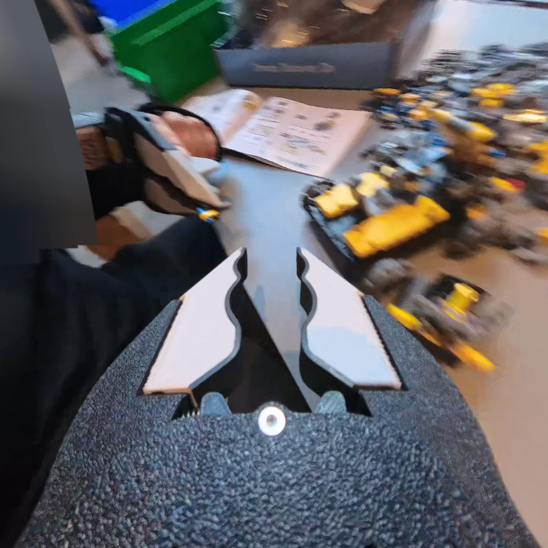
depth reading for the open instruction booklet at (296, 133): 0.324 meters
the pale tabletop at (267, 207)/the green bin at (169, 50) farther from lens: The green bin
measured depth of point (386, 73): 0.317 meters
point (76, 442) vs the dark cardboard box at (302, 65) nearer: Point (76, 442)
